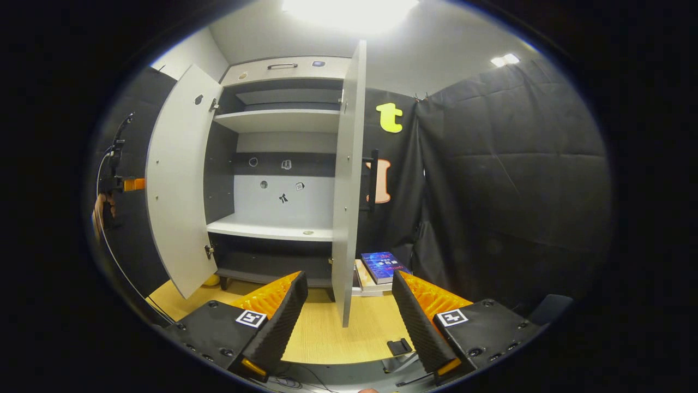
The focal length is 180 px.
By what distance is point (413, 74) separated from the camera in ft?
3.30

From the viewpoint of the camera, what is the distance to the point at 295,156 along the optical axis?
0.72m

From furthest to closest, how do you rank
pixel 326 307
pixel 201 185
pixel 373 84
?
pixel 373 84, pixel 326 307, pixel 201 185

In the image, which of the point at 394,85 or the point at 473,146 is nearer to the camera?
the point at 473,146

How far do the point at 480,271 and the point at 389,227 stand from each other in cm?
68.7

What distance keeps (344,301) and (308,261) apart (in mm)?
470

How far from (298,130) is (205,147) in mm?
391

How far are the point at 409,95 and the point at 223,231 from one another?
4.986 feet

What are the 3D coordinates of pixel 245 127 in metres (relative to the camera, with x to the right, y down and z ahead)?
(-0.414, -0.328, 0.547)

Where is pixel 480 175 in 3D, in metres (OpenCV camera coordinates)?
(0.622, -0.136, 0.663)

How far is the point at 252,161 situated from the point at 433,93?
1.39m

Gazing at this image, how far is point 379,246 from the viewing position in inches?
45.62

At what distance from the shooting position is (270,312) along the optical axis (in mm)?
76

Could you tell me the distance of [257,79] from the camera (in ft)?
1.24

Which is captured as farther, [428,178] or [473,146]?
[428,178]

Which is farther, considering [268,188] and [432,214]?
[432,214]

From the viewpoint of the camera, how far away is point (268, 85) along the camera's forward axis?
0.45 metres

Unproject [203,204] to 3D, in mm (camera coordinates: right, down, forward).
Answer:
(-486, 16, 431)

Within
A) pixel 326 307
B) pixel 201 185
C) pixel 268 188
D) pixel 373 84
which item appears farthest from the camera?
pixel 373 84

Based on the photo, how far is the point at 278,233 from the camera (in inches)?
20.88

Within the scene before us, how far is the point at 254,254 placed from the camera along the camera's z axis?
0.71 m

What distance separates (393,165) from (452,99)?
648mm

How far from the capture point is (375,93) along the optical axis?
1066 mm
